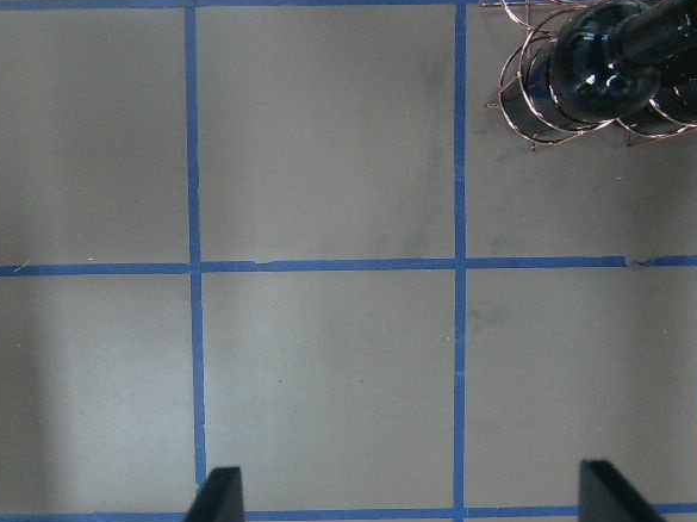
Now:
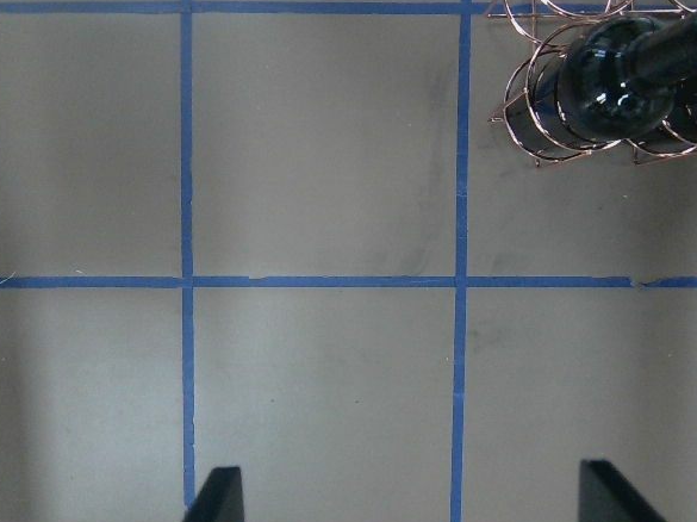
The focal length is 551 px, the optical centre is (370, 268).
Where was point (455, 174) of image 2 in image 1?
[453, 159]
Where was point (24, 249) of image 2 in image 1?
[37, 238]
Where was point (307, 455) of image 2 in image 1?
[314, 434]
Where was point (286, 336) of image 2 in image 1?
[292, 319]
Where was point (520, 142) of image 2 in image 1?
[515, 126]
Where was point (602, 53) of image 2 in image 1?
[590, 36]
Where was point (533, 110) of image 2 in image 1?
[526, 94]
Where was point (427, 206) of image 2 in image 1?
[426, 191]
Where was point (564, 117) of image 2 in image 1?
[556, 99]
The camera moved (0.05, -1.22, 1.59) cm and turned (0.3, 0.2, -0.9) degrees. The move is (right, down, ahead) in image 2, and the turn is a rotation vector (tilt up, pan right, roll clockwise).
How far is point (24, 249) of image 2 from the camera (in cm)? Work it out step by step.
Match in image 1: (37, 238)
Lens distortion: small
Corrected for the turn = (37, 238) rotated by (-0.3, -0.2, 0.9) degrees = (35, 236)
Shift in y = 236 - 249 = -13 px
Pixels from centre = 236 - 268 = -32 px
Depth = (focal length * move down - pixels from centre * move ahead) / shift = (551 * (-1.22) - (-32) * 1.59) / (-13) = (-672.22 - (-50.88)) / (-13) = -621.34 / (-13) = 47.8 cm
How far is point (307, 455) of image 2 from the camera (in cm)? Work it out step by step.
Match in image 1: (314, 434)
Lens distortion: small
Corrected for the turn = (314, 434) rotated by (-0.3, -0.2, 0.9) degrees = (309, 436)
Shift in y = 436 - 455 = -19 px
Pixels from centre = 436 - 268 = 168 px
Depth = (focal length * move down - pixels from centre * move ahead) / shift = (551 * (-1.22) - 168 * 1.59) / (-19) = (-672.22 - 267.12) / (-19) = -939.34 / (-19) = 49.4 cm
